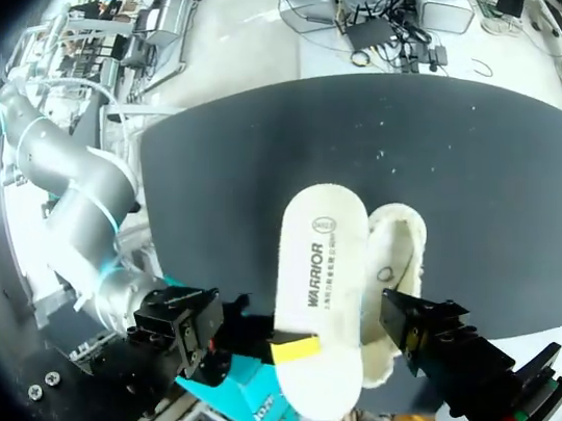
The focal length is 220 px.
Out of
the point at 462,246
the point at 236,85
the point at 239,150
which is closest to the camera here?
the point at 462,246

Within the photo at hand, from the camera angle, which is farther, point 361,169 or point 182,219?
point 182,219

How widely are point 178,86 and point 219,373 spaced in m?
1.779

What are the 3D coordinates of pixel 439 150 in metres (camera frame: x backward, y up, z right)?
(-0.199, 0.073, 0.181)

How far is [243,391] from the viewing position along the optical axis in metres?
0.246

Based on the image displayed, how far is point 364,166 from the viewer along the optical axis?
0.249 m

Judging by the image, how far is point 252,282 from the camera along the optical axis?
385 millimetres

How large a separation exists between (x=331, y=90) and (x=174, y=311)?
27.7 centimetres

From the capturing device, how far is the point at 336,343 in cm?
15.2

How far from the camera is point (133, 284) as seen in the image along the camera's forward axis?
0.205m

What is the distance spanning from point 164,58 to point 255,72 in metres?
0.961

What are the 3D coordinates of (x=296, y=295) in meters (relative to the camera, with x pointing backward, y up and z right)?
(-0.163, -0.067, 0.011)

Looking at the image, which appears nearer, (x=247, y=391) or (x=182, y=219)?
(x=247, y=391)

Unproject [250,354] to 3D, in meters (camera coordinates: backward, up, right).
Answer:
(-0.161, -0.125, -0.030)

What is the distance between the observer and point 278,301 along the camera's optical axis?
6.56 inches

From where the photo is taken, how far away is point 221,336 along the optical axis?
0.179 metres

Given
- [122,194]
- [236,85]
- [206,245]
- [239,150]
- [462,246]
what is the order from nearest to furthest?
[462,246], [122,194], [239,150], [206,245], [236,85]

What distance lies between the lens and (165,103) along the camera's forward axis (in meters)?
1.460

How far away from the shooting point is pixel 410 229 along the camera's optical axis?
0.198m

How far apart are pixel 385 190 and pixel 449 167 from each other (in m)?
0.086

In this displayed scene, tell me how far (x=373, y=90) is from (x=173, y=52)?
1.771m

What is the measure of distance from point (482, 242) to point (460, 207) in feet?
0.200
